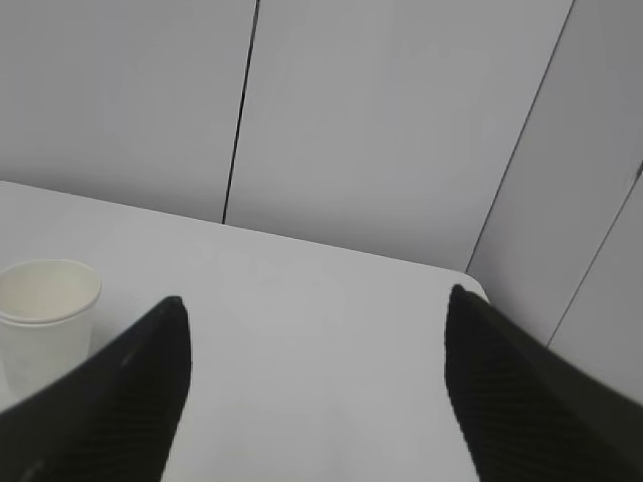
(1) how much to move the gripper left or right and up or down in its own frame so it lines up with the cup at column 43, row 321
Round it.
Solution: Left 0.18 metres, down 0.12 metres.
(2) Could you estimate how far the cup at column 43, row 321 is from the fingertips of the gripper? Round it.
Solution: 0.28 metres.
